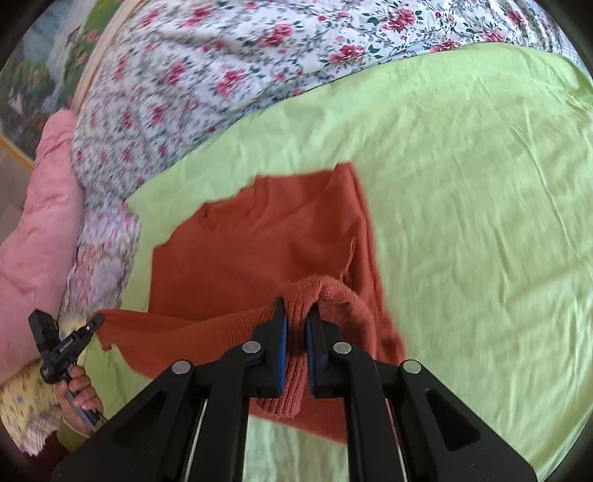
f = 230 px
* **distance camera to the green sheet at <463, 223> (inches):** 6.9
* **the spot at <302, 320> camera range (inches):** 4.1
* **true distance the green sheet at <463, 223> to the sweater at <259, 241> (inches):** 10.1
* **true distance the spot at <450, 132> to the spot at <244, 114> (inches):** 13.4
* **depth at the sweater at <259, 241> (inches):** 12.4
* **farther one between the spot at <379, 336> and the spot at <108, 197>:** spot at <108, 197>
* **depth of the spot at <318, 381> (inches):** 2.5
